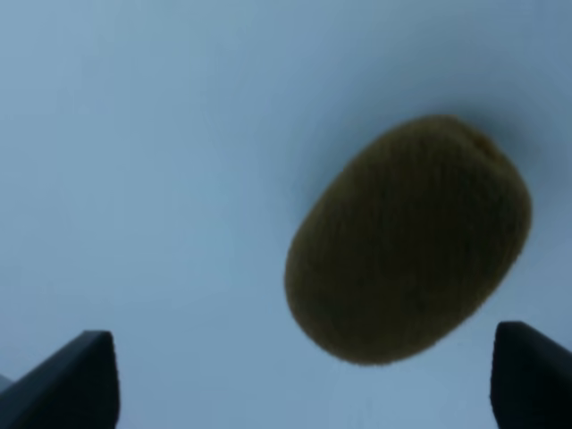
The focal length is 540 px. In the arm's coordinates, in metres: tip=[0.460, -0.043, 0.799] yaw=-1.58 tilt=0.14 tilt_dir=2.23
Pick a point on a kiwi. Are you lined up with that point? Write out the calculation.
Kiwi: pixel (409, 239)
Where the gripper would land: (313, 273)
Gap right in the image ~ 0.025 m
Gap up in the image ~ 0.012 m
Image right, in the arm's axes = (cos(yaw), sin(yaw)) = (cos(-1.58), sin(-1.58)) = (-0.009, -1.000)
Image up, in the arm's axes = (-sin(yaw), cos(yaw)) = (1.000, -0.009)
Move = gap right * image right + gap up * image up = 0.025 * (-0.009, -1.000) + 0.012 * (1.000, -0.009) = (0.012, -0.025) m
New position = tip + move = (0.460, -0.043) + (0.012, -0.025) = (0.472, -0.068) m
Length of the move = sqrt(0.012**2 + (-0.025)**2) = 0.028 m
Lined up (within 0.02 m)? 0.028 >= 0.02, so no
